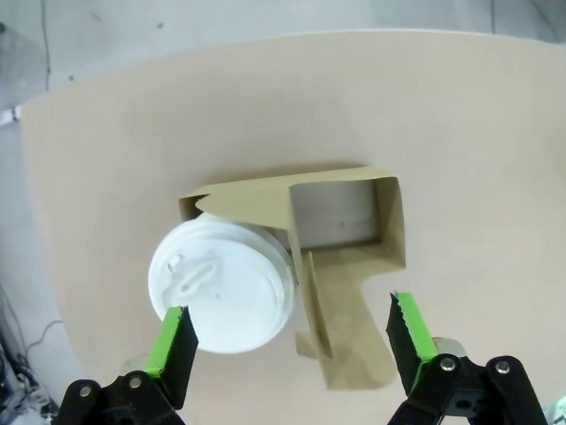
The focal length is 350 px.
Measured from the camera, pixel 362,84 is 13.5 in away.
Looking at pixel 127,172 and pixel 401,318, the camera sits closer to pixel 401,318.
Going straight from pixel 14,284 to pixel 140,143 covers 59.3 in.
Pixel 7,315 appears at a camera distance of 51.3 in.
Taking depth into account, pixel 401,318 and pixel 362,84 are 11.2 in apart.
